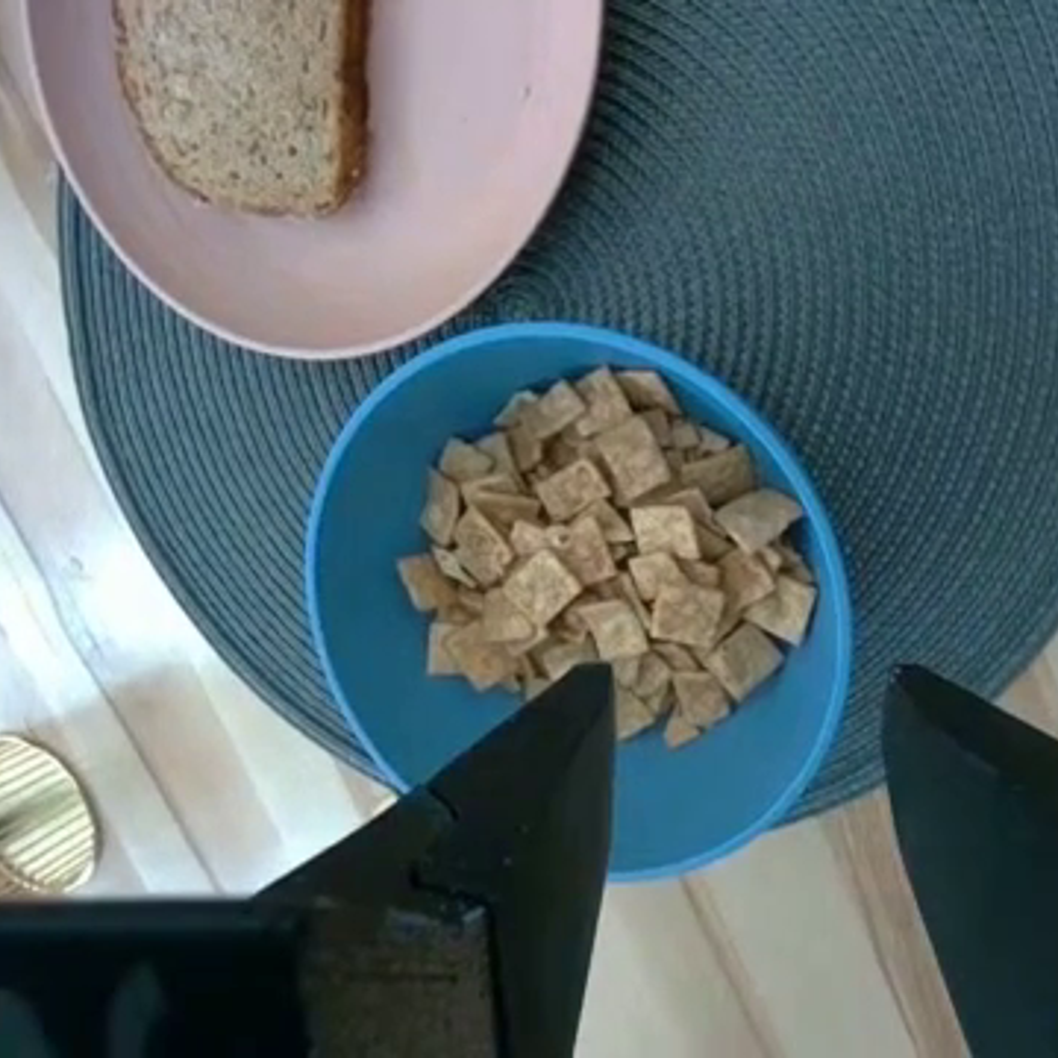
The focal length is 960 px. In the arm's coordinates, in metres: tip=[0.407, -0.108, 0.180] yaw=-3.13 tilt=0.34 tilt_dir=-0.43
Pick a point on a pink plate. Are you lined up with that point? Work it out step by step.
Pink plate: at (324, 289)
Spot straight below the gripper: (894, 482)
Gap right in the image ≈ -0.179 m
Gap up in the image ≈ 0.058 m
Image right, in the arm's axes = (cos(yaw), sin(yaw)) = (cos(-3.13), sin(-3.13)) = (-1.000, -0.012)
Image up, in the arm's axes = (-sin(yaw), cos(yaw)) = (0.012, -1.000)
Move = gap right × image right + gap up × image up = -0.179 × (-1.000, -0.012) + 0.058 × (0.012, -1.000) = (0.180, -0.056) m
Goal = tip + move = (0.407, -0.108) + (0.180, -0.056) = (0.587, -0.164) m
Distance to move = √(0.180² + (-0.056)²) = 0.189 m
Lined up (within 0.02 m)? 0.189 ≥ 0.02, so no
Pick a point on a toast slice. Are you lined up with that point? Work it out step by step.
Toast slice: at (239, 69)
Spot straight below the gripper: (894, 482)
Gap right in the image ≈ -0.196 m
Gap up in the image ≈ 0.123 m
Image right, in the arm's axes = (cos(yaw), sin(yaw)) = (cos(-3.13), sin(-3.13)) = (-1.000, -0.012)
Image up, in the arm's axes = (-sin(yaw), cos(yaw)) = (0.012, -1.000)
Move = gap right × image right + gap up × image up = -0.196 × (-1.000, -0.012) + 0.123 × (0.012, -1.000) = (0.197, -0.121) m
Goal = tip + move = (0.407, -0.108) + (0.197, -0.121) = (0.604, -0.229) m
Distance to move = √(0.197² + (-0.121)²) = 0.231 m
Lined up (within 0.02 m)? 0.231 ≥ 0.02, so no
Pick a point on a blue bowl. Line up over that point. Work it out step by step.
Blue bowl: at (703, 794)
Spot straight below the gripper: (894, 482)
Gap right in the image ≈ -0.045 m
Gap up in the image ≈ -0.084 m
Image right, in the arm's axes = (cos(yaw), sin(yaw)) = (cos(-3.13), sin(-3.13)) = (-1.000, -0.012)
Image up, in the arm's axes = (-sin(yaw), cos(yaw)) = (0.012, -1.000)
Move = gap right × image right + gap up × image up = -0.045 × (-1.000, -0.012) + (-0.084) × (0.012, -1.000) = (0.044, 0.085) m
Goal = tip + move = (0.407, -0.108) + (0.044, 0.085) = (0.451, -0.023) m
Distance to move = √(0.044² + 0.085²) = 0.096 m
Lined up already (within 0.02 m)? 0.096 ≥ 0.02, so no
